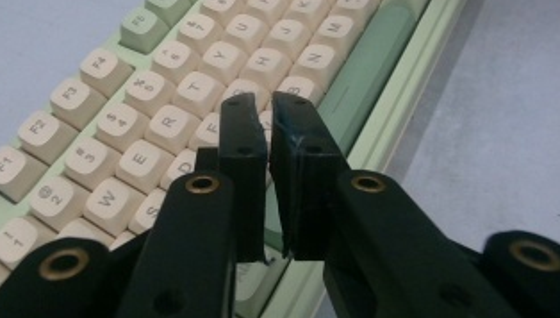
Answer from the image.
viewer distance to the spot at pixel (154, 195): 13.4 centimeters
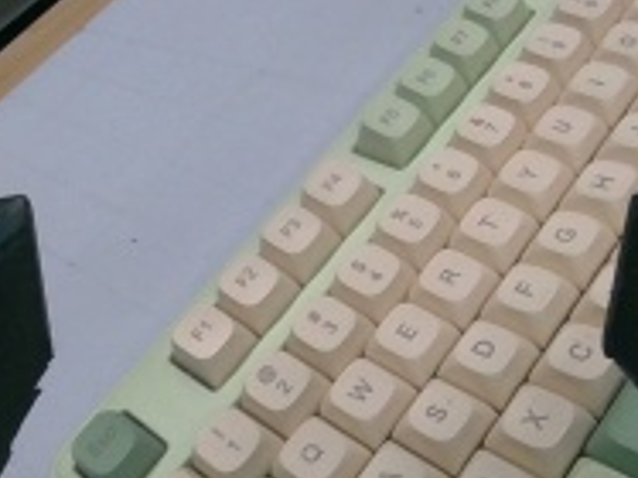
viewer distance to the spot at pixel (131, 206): 30.5 centimeters
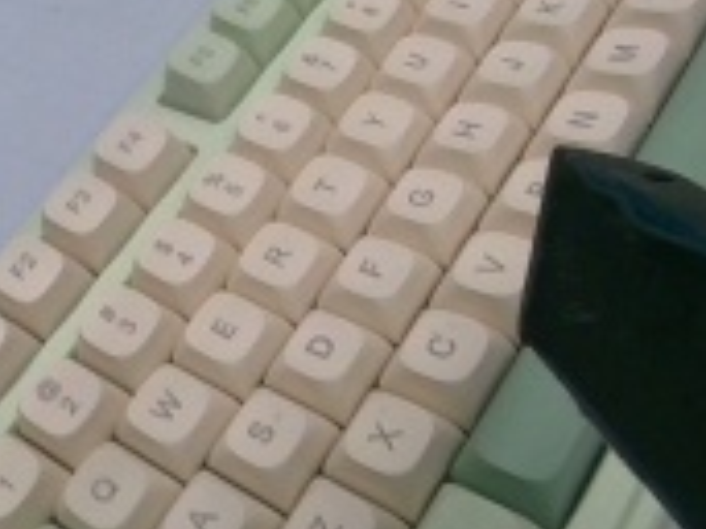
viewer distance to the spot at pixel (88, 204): 18.9 centimeters
